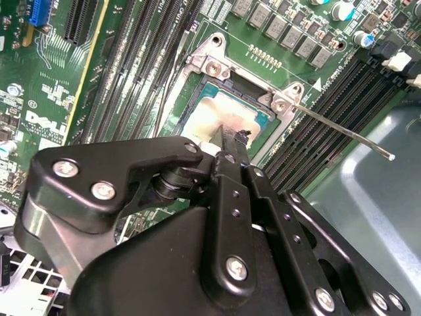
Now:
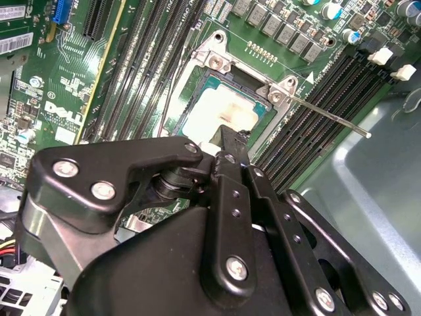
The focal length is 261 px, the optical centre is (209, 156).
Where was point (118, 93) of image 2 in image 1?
[106, 101]
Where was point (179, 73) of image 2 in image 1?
[173, 80]
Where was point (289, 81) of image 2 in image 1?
[294, 88]
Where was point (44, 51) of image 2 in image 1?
[22, 55]
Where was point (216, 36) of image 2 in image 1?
[214, 39]
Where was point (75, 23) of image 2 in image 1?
[56, 25]
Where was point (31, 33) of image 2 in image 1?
[2, 37]
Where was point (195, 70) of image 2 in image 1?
[191, 77]
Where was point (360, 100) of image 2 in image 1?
[372, 108]
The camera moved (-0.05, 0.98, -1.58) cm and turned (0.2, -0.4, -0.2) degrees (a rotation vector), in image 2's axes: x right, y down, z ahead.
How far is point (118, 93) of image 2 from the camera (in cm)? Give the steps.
Same point in image 1: (106, 101)
Lens distortion: small
With the camera's turn undone = (106, 101) rotated by (-0.2, 0.4, 0.2) degrees = (108, 102)
Shift in x = 108 - 118 = -10 px
Pixels from centre = 108 - 209 = -101 px
Depth = (focal length * move right - pixels from centre * move ahead) / shift = (261 * (-0.05) - (-101) * (-1.58)) / (-10) = (-13.05 - 159.58) / (-10) = -172.63 / (-10) = 17.3 cm
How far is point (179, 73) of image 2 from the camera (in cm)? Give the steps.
Same point in image 1: (173, 80)
Lens distortion: small
With the camera's turn undone = (173, 80) rotated by (-0.2, 0.4, 0.2) degrees = (175, 81)
Shift in y = 81 - 73 = 8 px, too small to triangulate
Depth by eye ~ 16.9 cm
